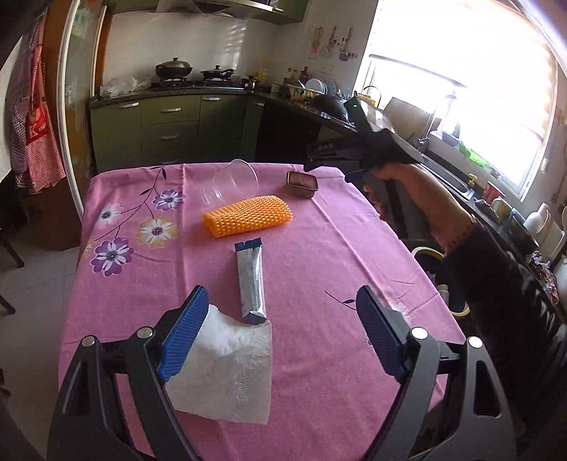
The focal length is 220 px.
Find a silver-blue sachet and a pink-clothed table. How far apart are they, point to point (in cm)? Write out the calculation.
Silver-blue sachet: pixel (252, 280), depth ≈ 24.5 cm
Pink-clothed table: pixel (142, 284), depth ≈ 22.9 cm
Difference across the image ≈ 14.2 cm
Depth difference = 24.5 − 22.9 = 1.6 cm
Straight-line distance = √(difference across the image² + depth difference²) = √(14.2² + 1.6²) = 14.3 cm
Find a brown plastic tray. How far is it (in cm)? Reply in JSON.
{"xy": [302, 183], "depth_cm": 46.3}
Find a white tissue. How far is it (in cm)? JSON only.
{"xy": [230, 365], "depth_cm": 14.9}
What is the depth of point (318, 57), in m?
1.454
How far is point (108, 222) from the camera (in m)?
0.286
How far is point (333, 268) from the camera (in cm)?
32.3
